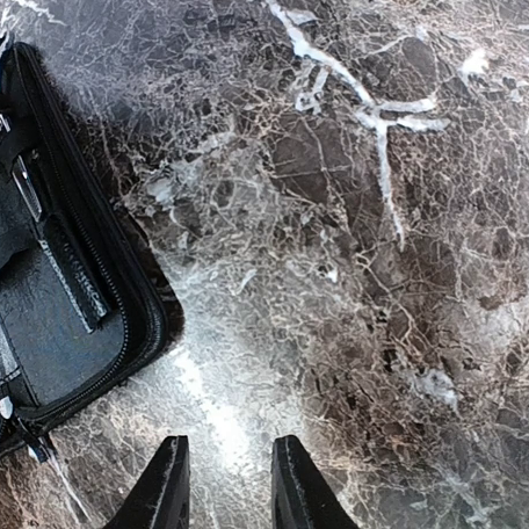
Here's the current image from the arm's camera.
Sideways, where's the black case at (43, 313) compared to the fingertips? Left by 8.9 cm.
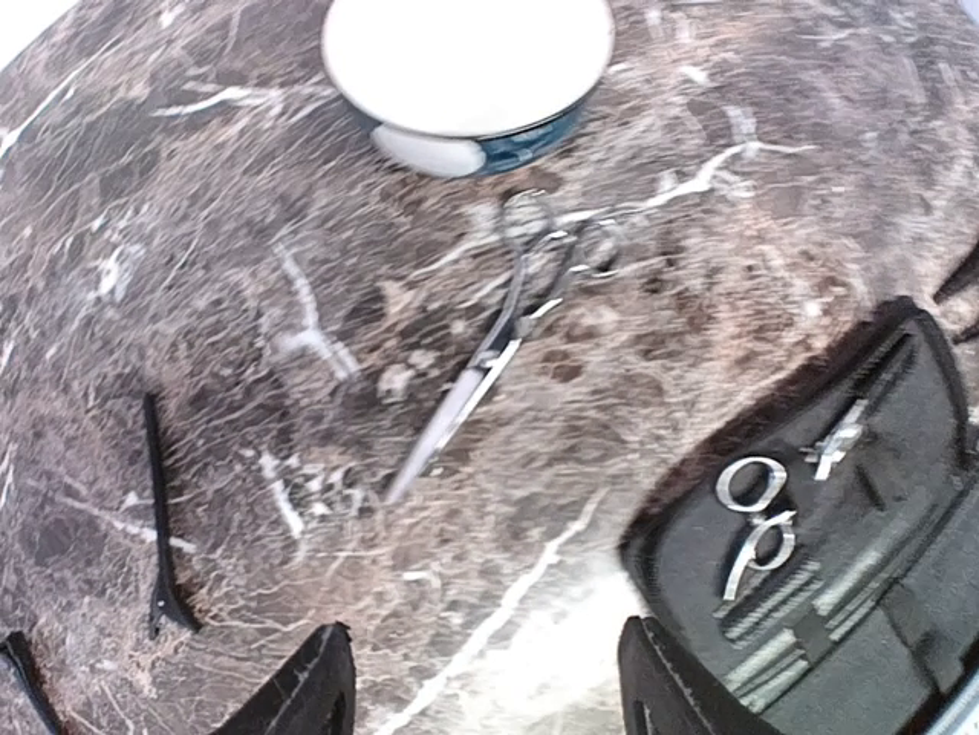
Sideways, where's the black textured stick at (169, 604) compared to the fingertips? Left by 14.6 cm.
